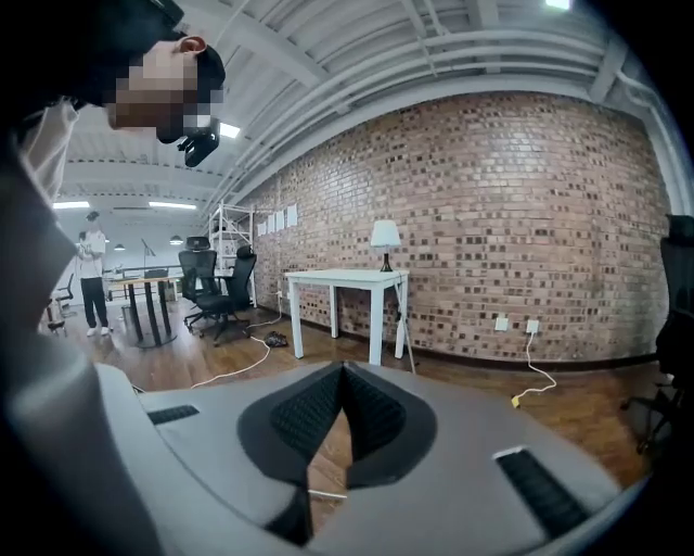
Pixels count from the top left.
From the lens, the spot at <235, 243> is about 283 cm away.
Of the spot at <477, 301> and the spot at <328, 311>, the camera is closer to the spot at <477, 301>.
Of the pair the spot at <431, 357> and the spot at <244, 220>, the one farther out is the spot at <244, 220>.
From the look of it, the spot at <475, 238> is 95 cm from the camera.
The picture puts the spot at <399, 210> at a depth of 124 cm.
